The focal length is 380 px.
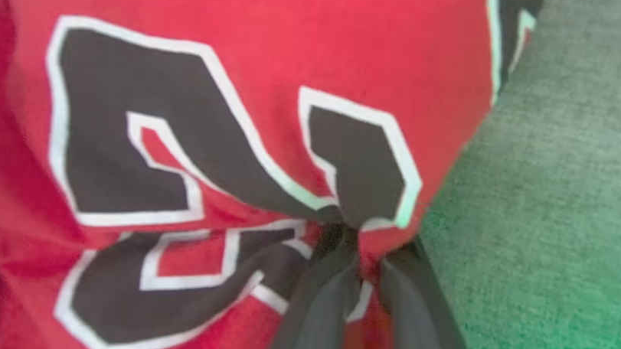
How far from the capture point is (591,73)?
69 millimetres

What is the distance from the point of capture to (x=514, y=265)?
0.251ft

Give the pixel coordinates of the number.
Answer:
(182,150)

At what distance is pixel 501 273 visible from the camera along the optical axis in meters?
0.08

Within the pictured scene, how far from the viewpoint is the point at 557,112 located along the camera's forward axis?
0.07 m

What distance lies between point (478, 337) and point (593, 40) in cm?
6.9

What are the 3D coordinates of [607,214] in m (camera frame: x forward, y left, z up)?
(0.068, -0.060, -0.008)

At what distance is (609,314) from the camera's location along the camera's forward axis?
0.07 meters

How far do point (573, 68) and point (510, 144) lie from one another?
0.067 feet

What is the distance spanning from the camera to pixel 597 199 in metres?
0.07

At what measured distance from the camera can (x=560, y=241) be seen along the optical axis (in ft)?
0.24

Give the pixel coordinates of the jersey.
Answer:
[259,12]

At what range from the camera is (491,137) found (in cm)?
7.9

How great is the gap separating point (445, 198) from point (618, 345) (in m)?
0.05

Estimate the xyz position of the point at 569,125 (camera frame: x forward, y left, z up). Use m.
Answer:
(0.071, -0.054, 0.010)

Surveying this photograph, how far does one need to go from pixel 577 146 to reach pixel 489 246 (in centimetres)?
2.8
